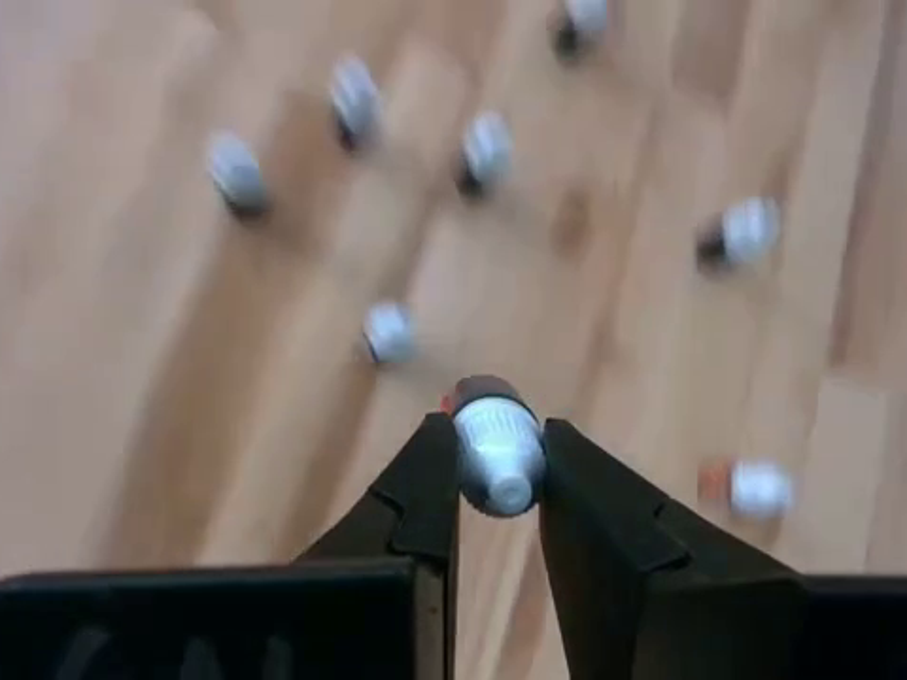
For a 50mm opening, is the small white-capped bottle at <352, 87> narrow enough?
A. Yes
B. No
A
